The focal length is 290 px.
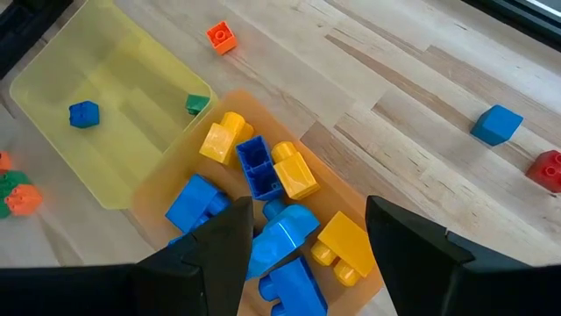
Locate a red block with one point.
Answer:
[547,168]

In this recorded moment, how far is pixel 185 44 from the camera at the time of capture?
1.407 feet

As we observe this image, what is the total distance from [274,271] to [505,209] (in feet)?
0.853

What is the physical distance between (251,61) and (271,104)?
73mm

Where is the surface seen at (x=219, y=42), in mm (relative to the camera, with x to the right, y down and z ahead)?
(-95, -164, 401)

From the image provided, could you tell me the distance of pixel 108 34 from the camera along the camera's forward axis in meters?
0.434

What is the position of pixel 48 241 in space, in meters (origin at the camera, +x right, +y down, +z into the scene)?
(-0.343, 0.120, 0.406)

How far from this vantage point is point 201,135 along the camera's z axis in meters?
0.337

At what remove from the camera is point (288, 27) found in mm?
401

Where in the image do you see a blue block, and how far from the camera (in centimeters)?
(496, 125), 29.7 centimeters

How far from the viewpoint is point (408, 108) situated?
0.348 meters

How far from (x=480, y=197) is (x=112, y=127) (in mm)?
496

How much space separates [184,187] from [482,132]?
0.347m

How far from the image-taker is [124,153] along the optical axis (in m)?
0.409

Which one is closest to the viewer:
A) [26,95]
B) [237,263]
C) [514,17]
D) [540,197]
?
[237,263]

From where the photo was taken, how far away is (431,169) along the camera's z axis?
0.330 meters

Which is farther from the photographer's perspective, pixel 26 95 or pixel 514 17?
pixel 26 95

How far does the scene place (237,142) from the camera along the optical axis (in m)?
0.327

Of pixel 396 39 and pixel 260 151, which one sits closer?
pixel 260 151
